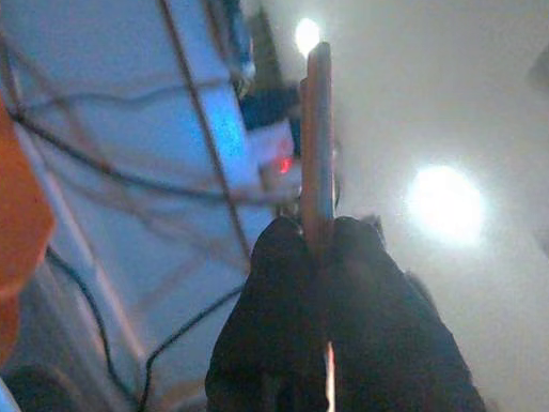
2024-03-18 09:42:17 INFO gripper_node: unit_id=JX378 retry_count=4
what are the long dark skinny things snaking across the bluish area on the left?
cables, by the look of it
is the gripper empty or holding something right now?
holding something
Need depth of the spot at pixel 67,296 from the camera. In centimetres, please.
Estimated at 45.4 centimetres.
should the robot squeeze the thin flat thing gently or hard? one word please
gently
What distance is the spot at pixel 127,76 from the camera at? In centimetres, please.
I'd say 39.9 centimetres.
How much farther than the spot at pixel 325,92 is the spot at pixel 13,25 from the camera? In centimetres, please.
Looks like 27.0 centimetres.
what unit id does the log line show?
JX378
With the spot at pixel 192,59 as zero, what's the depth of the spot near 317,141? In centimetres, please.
Close to -31.2 centimetres.
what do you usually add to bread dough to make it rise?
yeast
